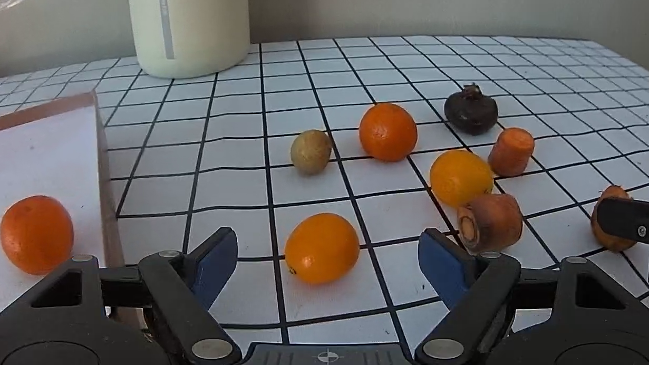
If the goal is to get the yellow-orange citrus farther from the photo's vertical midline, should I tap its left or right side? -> Left
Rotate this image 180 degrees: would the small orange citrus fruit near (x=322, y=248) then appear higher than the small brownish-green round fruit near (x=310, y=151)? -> Yes
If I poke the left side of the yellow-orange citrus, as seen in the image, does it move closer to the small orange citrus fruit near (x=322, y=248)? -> No
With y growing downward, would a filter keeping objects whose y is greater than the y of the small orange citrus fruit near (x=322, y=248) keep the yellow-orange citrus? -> No
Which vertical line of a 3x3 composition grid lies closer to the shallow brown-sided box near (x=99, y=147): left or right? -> Left
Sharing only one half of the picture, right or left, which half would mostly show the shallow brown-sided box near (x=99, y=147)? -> Left
